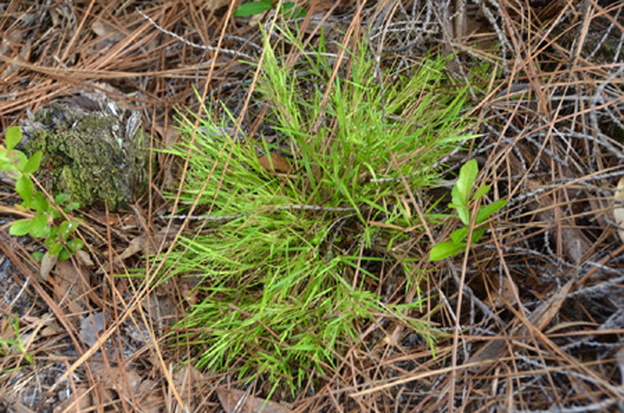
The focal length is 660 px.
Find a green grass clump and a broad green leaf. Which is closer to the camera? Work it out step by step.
Green grass clump: pixel (311, 215), depth ≈ 78.8 cm
Broad green leaf: pixel (465, 183), depth ≈ 68.2 cm
Depths: 68.2 < 78.8
Answer: broad green leaf
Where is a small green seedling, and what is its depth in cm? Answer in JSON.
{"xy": [465, 212], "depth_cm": 68.7}
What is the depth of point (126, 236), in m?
0.833
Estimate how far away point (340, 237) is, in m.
0.772
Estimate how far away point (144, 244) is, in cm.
82.3
